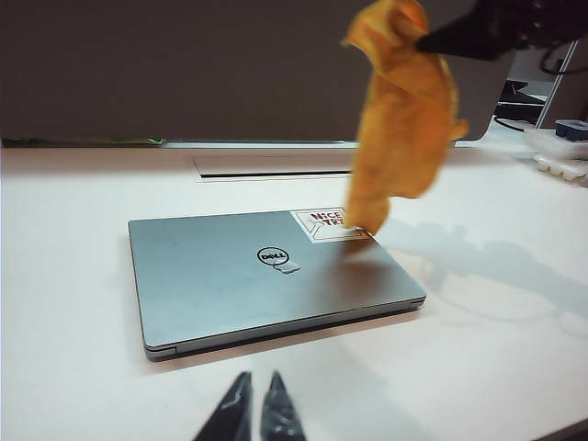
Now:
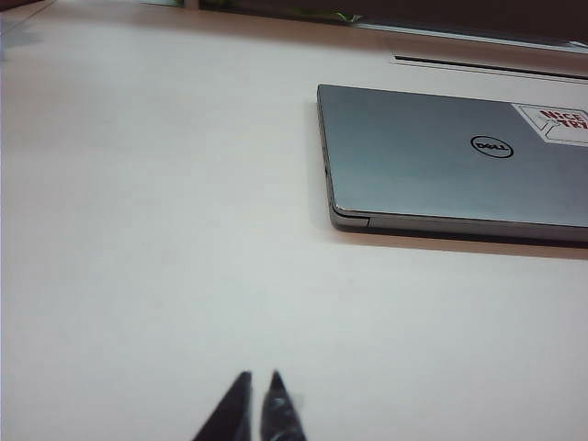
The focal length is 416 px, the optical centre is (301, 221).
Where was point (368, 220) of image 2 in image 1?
[175, 348]
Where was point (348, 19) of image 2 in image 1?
[158, 142]
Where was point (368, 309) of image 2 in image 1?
[178, 428]
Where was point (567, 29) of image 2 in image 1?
[333, 133]
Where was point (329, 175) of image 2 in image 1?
[140, 315]
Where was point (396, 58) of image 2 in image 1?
[202, 176]
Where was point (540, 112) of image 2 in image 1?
[311, 215]
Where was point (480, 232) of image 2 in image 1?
[264, 334]
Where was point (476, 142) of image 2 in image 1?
[261, 255]
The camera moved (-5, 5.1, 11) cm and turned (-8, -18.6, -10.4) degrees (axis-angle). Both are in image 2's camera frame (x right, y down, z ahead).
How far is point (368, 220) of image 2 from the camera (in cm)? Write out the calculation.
Match in image 1: (175, 348)
Lens distortion: small
With the camera's turn undone = (175, 348) rotated by (8, 18.6, 10.4) degrees = (301, 271)
Parallax in x = 301 - 368 = -67 px
Pixels from centre = 301 - 301 = 0 px
Depth = (focal length × move right - pixels from centre × move ahead) / parallax = (416 × (-5) - 0 × 11) / (-67) = (-2080 - 0) / (-67) = -2080 / (-67) = 31.0 cm
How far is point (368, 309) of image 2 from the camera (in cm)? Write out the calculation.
Match in image 1: (178, 428)
Lens distortion: small
With the camera's turn undone = (178, 428) rotated by (8, 18.6, 10.4) degrees = (292, 340)
Parallax in x = 292 - 368 = -76 px
Pixels from centre = 292 - 301 = -9 px
Depth = (focal length × move right - pixels from centre × move ahead) / parallax = (416 × (-5) - (-9) × 11) / (-76) = (-2080 - (-99)) / (-76) = -1981 / (-76) = 26.1 cm
